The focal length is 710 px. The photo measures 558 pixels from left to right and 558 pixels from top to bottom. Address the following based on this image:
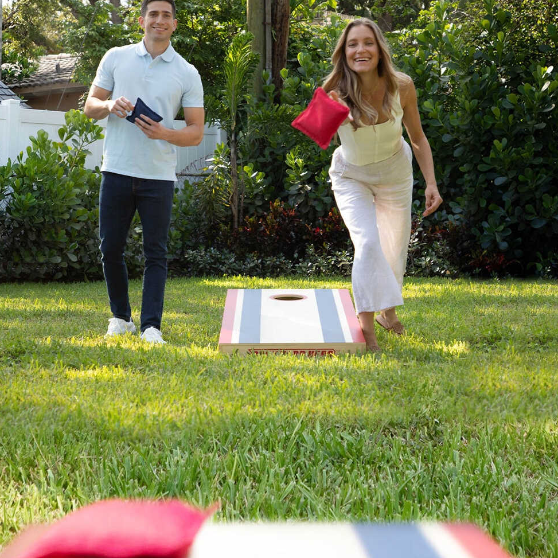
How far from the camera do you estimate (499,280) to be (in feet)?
26.6

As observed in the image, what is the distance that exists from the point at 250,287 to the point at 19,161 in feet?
10.3

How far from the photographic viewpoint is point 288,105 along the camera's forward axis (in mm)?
9385

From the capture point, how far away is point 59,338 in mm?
4204

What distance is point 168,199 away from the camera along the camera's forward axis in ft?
14.4

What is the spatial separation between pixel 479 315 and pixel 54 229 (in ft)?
16.1

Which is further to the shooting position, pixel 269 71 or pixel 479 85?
pixel 269 71

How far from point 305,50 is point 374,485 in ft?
34.2

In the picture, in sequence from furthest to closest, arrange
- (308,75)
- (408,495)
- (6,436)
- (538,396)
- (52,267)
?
(308,75) > (52,267) > (538,396) > (6,436) > (408,495)

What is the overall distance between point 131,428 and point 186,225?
22.9ft

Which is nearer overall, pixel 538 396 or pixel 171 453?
pixel 171 453

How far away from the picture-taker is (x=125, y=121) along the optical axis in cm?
430

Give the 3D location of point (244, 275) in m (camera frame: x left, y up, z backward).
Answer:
(0.44, 0.04, -8.93)

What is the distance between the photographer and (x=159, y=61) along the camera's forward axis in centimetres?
435

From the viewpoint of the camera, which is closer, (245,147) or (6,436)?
(6,436)

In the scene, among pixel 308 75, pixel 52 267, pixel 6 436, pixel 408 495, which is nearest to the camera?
pixel 408 495

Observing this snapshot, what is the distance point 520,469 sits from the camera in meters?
2.15

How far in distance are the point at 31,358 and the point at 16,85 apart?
19.2 metres

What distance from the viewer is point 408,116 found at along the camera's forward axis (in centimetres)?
440

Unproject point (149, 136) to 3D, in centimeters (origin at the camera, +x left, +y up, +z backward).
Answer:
(75, 83, -410)

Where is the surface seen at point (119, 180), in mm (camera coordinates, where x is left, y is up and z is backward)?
(977, 600, -4314)

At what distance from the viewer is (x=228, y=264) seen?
8978mm

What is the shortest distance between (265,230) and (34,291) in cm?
327
